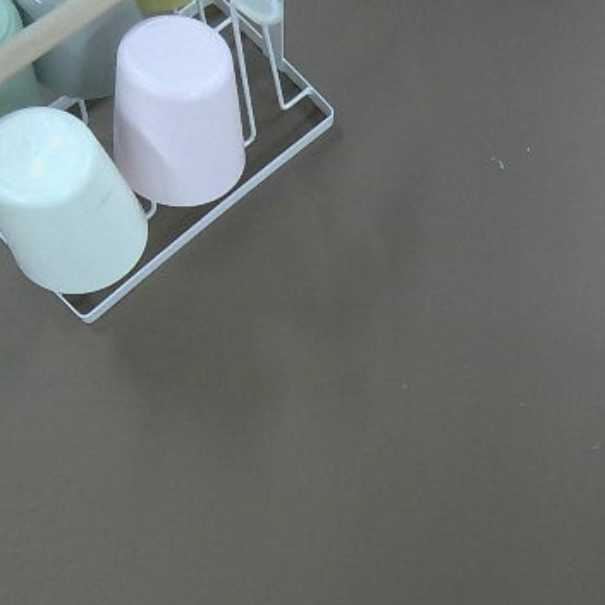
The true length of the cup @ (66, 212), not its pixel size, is 10.4 cm.
